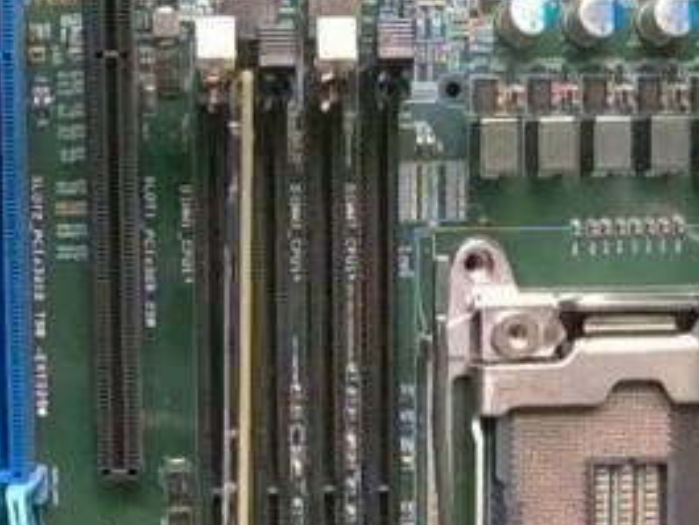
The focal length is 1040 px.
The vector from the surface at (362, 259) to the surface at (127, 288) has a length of 4.4 cm.
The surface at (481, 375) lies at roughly 19.6 cm from the camera.
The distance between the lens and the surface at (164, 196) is 18.9 cm.
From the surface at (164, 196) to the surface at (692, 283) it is 10.1 cm.
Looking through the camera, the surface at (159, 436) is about 19.2 cm away.
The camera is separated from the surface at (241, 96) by 18.4 cm.
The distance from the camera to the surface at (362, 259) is 19.5 cm.
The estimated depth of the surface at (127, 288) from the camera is 18.3 cm.
